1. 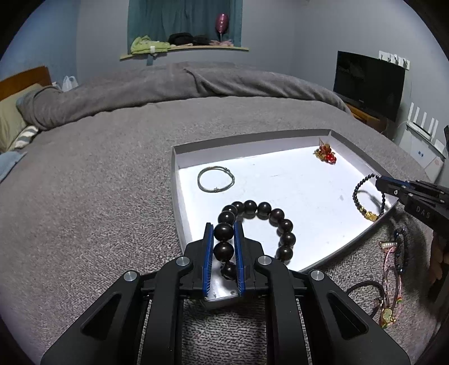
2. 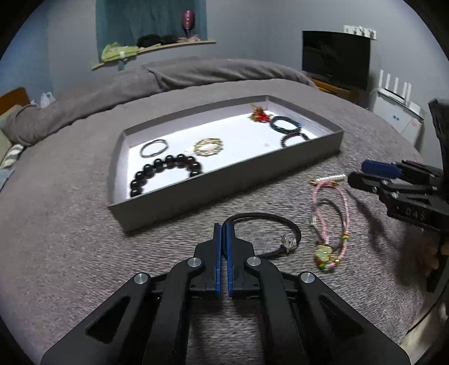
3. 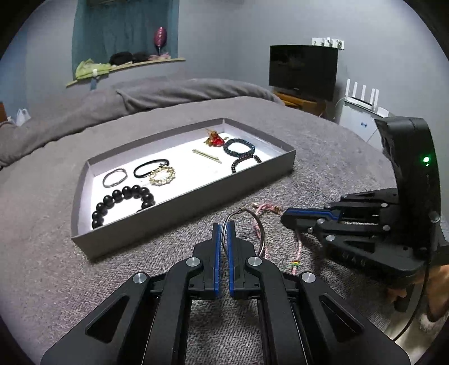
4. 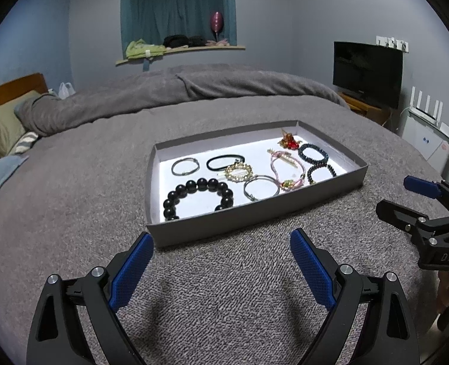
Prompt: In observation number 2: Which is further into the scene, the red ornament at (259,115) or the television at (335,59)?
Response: television

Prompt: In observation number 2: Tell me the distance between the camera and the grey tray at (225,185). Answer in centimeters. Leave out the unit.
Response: 14.9

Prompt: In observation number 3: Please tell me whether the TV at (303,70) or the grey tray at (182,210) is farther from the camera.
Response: TV

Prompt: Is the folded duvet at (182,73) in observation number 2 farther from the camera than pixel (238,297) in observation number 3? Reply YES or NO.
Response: YES

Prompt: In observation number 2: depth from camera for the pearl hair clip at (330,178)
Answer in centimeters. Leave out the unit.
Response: 17.1

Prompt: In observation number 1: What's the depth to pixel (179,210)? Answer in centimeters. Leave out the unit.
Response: 14.6

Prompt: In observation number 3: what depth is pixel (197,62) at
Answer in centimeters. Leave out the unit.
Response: 194.1

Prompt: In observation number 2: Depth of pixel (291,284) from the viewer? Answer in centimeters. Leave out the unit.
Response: 6.8

